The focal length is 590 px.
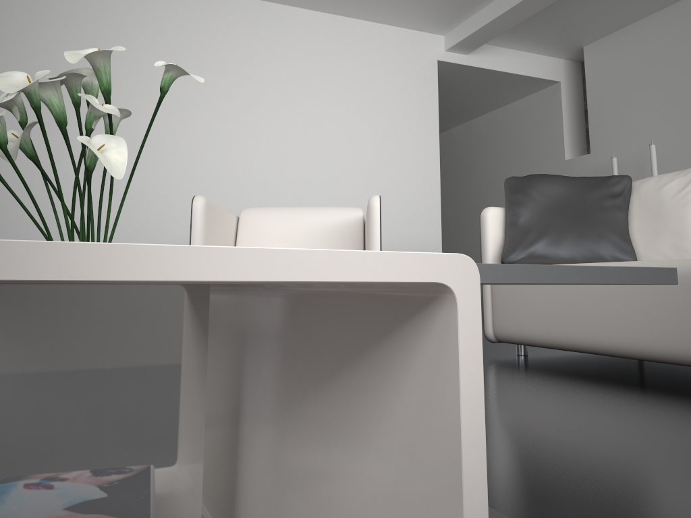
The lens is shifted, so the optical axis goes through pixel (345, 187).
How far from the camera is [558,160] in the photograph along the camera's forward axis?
5742 mm

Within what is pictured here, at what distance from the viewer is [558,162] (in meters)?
5.74

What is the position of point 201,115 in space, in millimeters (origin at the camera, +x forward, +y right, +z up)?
(4321, -1048, 524)

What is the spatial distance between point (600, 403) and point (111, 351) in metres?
1.36

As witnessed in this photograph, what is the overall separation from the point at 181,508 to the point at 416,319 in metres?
0.39

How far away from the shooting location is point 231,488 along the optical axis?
2.17ft

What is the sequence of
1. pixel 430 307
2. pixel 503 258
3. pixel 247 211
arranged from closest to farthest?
pixel 430 307 → pixel 503 258 → pixel 247 211

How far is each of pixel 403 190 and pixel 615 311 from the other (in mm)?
2927

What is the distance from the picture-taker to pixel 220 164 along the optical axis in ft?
14.2

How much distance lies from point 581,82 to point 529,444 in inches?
212

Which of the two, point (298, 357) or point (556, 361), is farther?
point (556, 361)

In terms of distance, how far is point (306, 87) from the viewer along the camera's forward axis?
469 cm

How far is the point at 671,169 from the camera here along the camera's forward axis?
4.61 m

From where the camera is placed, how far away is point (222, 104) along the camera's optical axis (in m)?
4.40

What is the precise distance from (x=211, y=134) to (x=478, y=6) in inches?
91.9

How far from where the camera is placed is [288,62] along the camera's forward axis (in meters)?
4.66

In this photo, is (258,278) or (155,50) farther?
(155,50)

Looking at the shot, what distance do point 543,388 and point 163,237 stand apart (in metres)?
2.98

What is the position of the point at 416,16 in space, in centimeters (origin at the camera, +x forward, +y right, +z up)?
(492, 59, 142)

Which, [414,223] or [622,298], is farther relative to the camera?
[414,223]

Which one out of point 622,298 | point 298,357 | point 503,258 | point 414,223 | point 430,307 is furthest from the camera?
point 414,223

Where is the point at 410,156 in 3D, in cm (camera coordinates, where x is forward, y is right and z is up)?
(498, 55, 26)

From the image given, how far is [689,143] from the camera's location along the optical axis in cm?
448
